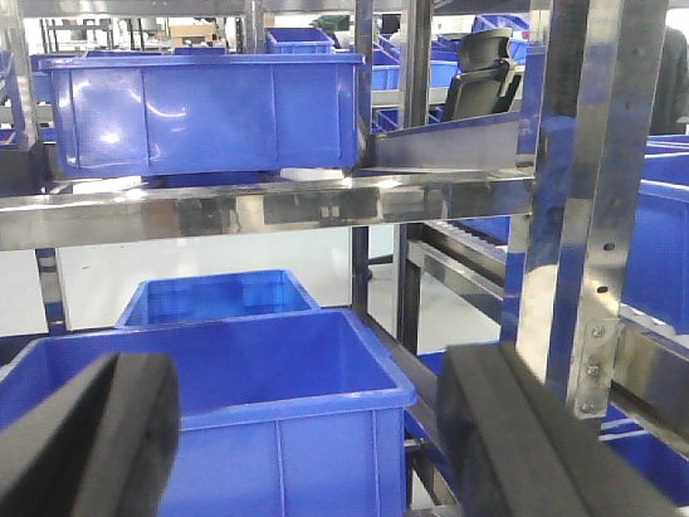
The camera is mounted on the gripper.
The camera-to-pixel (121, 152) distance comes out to 88.8 centimetres.
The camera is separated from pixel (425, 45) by 116.7 centimetres.
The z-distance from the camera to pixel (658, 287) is 77.5 centimetres.
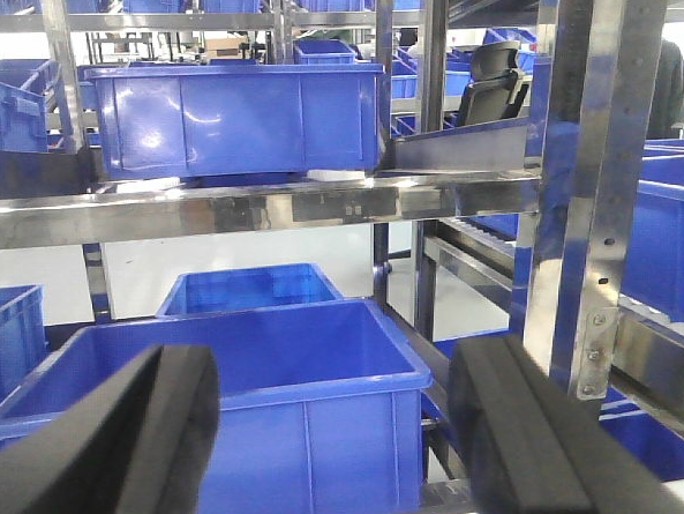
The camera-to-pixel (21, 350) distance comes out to 110.2 centimetres.
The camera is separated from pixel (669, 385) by 62.0 centimetres.
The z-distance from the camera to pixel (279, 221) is 53.4 centimetres.
